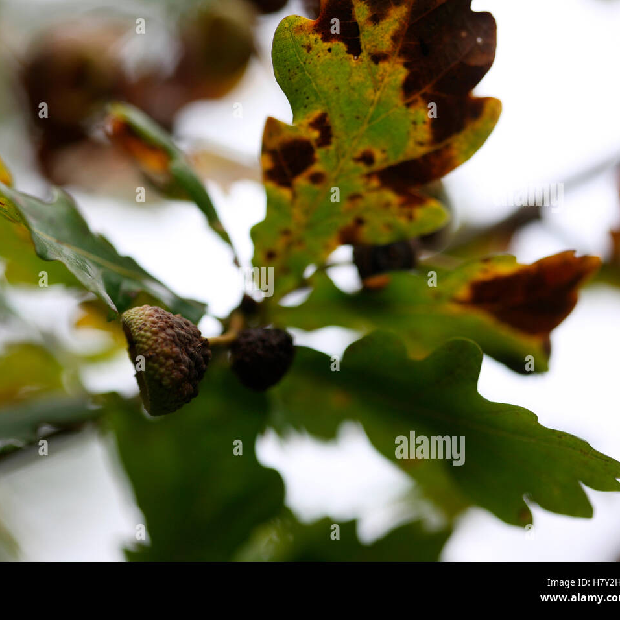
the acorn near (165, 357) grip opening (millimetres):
16
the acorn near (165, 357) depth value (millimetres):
150
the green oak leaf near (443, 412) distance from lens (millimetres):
176
